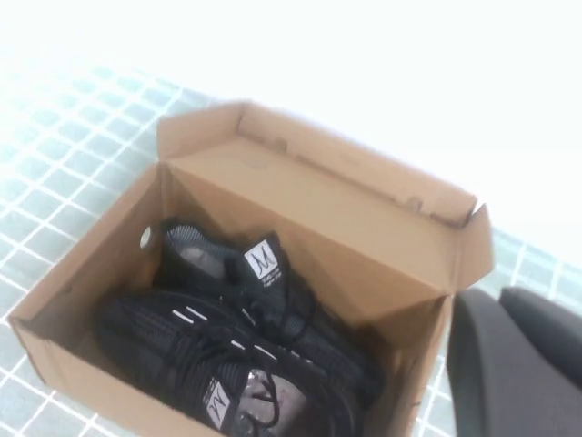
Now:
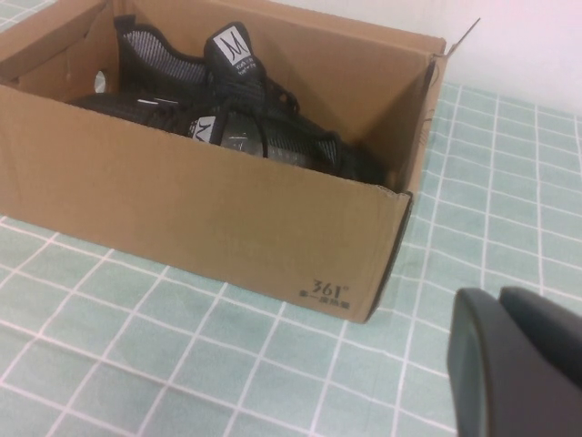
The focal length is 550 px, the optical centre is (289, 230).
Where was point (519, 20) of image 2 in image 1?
[553, 190]
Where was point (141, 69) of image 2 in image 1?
[180, 261]
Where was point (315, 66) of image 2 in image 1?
[336, 269]
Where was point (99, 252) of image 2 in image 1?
out of view
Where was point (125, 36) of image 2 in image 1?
[168, 233]
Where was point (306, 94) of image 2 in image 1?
[326, 284]
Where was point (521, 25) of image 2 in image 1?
[555, 193]
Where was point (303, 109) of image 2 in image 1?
[323, 293]
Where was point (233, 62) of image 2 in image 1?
[260, 276]
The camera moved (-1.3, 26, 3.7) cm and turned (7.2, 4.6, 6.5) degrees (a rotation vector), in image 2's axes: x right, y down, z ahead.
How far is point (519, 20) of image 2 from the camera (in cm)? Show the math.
Same point in image 1: (553, 190)
Lens distortion: small
With the camera's turn undone = (553, 190) rotated by (-7.2, -4.6, -6.5) degrees = (498, 233)
Shift in y = 233 - 20 = 213 px
Pixels from centre = 233 - 230 = 3 px
Depth = (focal length × move down - pixels from centre × move ahead) / shift = (550 × 26 - 3 × 3.7) / 213 = (14300 - 11.1) / 213 = 14288.9 / 213 = 67.1 cm
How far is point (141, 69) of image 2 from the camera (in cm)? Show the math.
Same point in image 1: (180, 261)
Lens distortion: small
With the camera's turn undone = (180, 261) rotated by (-7.2, -4.6, -6.5) degrees = (139, 348)
Shift in y = 348 - 69 = 279 px
Pixels from centre = 348 - 230 = 118 px
Depth = (focal length × move down - pixels from centre × move ahead) / shift = (550 × 26 - 118 × 3.7) / 279 = (14300 - 436.6) / 279 = 13863.4 / 279 = 49.7 cm
